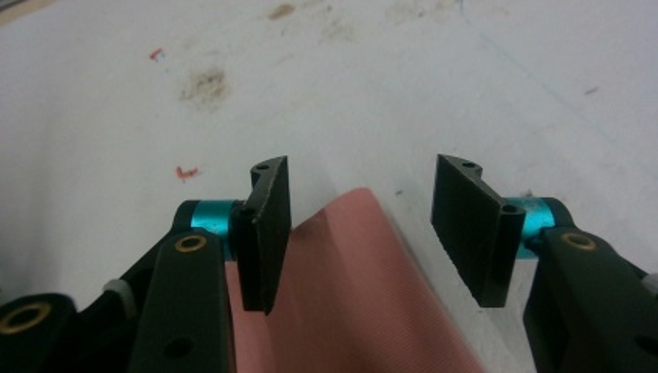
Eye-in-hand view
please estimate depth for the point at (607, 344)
0.046 m

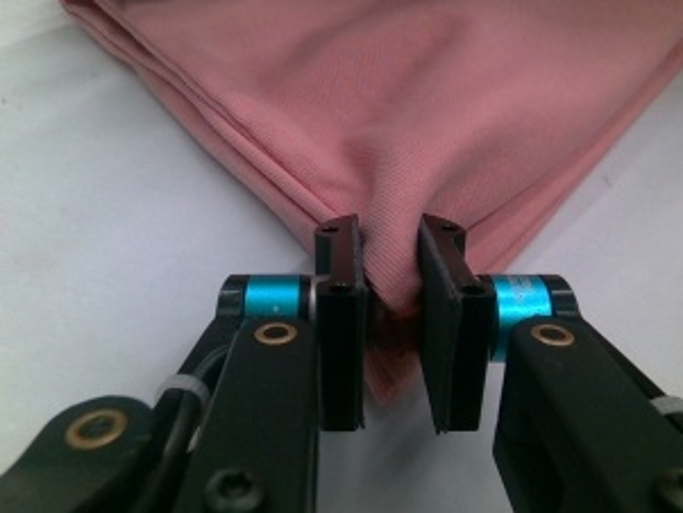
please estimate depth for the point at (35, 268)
0.111 m

